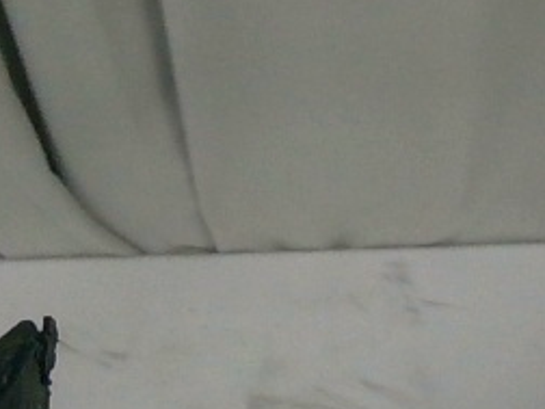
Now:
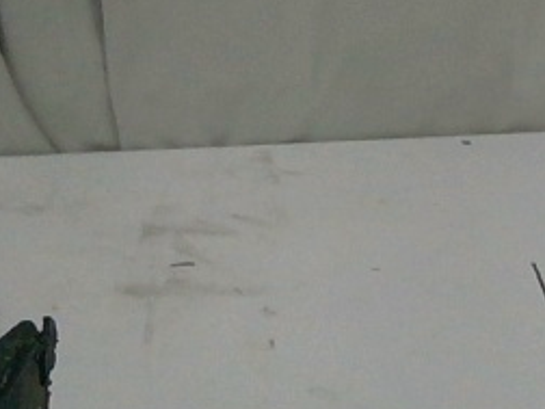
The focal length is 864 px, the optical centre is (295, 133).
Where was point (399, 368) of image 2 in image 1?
out of view
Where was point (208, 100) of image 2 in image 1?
[327, 207]
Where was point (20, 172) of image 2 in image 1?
[94, 284]
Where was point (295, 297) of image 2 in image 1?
out of view
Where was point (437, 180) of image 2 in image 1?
out of view
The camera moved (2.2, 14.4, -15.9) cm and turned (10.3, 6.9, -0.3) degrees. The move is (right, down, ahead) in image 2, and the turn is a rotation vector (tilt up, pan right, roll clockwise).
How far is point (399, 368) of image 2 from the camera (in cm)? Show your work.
Match in image 1: out of view, so can't triangulate
Estimated depth ≈ 44.3 cm
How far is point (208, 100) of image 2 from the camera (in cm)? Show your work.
Match in image 1: (327, 207)
Lens distortion: small
Without the rotation = (327, 207) rotated by (-10.3, -6.9, 0.3) degrees = (221, 368)
Shift in y = 368 − 100 = 268 px
Pixels from centre = 368 − 133 = 235 px
Depth = (focal length × move down − pixels from centre × move ahead) ÷ shift = (864 × 14.4 − 235 × (-15.9)) ÷ 268 = (12441.6 − (-3736.5)) ÷ 268 = 16178.1 ÷ 268 = 60.4 cm
